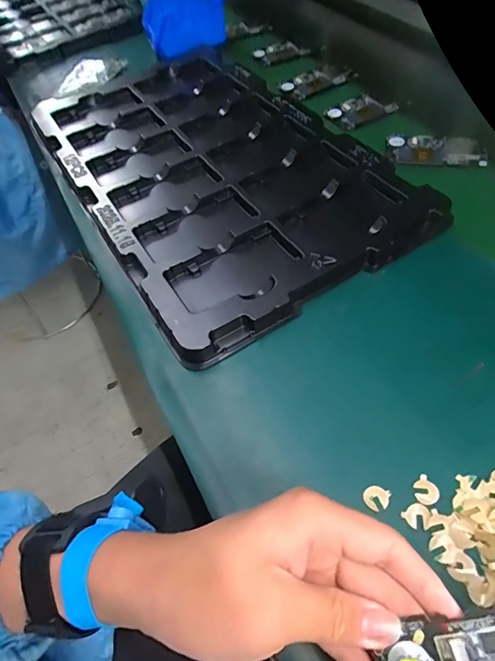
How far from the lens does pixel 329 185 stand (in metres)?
0.510

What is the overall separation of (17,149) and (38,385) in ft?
2.086

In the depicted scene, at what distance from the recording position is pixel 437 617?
204 millimetres

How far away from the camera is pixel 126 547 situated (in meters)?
0.223

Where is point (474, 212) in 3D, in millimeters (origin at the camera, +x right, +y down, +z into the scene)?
(255, -132, 481)

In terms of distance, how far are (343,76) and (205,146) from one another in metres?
0.303

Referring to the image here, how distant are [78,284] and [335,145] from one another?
1.142 m

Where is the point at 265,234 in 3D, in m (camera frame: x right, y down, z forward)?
(0.020, -0.106, 0.475)

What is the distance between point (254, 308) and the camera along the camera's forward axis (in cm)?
40.5

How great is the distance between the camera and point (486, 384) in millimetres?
365

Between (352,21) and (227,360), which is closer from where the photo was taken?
(227,360)

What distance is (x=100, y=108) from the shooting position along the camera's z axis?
0.691 metres

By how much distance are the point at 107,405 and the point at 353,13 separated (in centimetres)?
111.9

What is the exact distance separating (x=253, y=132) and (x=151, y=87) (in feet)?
0.748

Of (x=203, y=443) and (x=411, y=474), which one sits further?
(x=203, y=443)

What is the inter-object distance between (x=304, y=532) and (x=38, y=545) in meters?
0.153

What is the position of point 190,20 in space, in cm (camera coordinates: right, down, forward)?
(-10.3, -55.9, 77.3)

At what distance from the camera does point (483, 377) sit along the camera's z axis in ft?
1.211

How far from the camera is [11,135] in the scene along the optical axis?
0.990 meters

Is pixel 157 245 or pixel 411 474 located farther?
pixel 157 245

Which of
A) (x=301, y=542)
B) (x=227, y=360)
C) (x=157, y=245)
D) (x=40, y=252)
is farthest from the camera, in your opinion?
(x=40, y=252)

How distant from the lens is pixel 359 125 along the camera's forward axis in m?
0.616

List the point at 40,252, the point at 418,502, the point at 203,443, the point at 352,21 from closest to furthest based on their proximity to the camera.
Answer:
1. the point at 418,502
2. the point at 203,443
3. the point at 352,21
4. the point at 40,252
